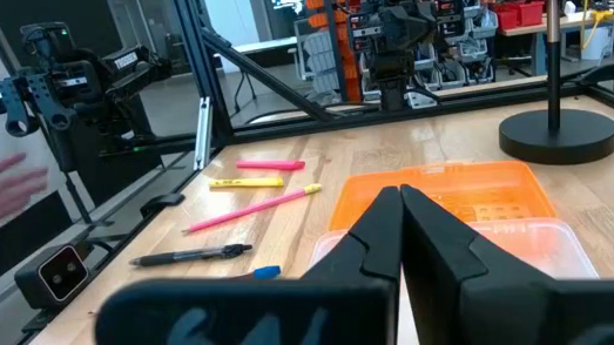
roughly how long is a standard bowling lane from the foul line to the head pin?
it's 60 feet, or about 18 metres.

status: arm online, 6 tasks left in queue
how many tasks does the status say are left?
6 tasks

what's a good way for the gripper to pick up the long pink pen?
gently, around its middle

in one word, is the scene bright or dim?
bright

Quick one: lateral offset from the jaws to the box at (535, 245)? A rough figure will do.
14 cm right.

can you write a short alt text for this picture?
a black gripper hovers over a wooden table with pens, markers and plastic bins in a robotics workspace.

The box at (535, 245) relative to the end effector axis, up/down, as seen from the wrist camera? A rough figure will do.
14 cm down.

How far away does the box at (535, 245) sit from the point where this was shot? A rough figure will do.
32 cm.

